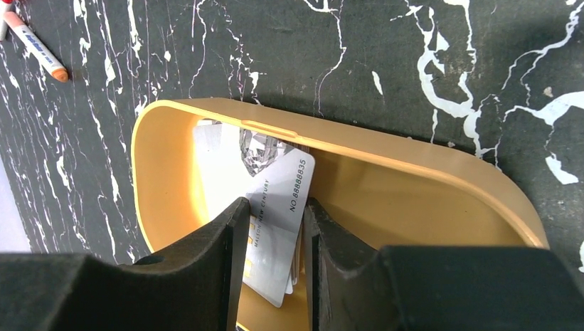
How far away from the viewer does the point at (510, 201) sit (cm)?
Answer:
8.2
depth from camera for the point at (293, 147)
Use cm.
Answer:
13.0
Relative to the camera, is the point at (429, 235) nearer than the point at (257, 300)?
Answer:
yes
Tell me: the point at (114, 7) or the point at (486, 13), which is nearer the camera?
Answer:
point at (486, 13)
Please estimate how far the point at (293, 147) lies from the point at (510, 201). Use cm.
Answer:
7.7
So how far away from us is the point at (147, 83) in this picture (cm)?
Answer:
22.1
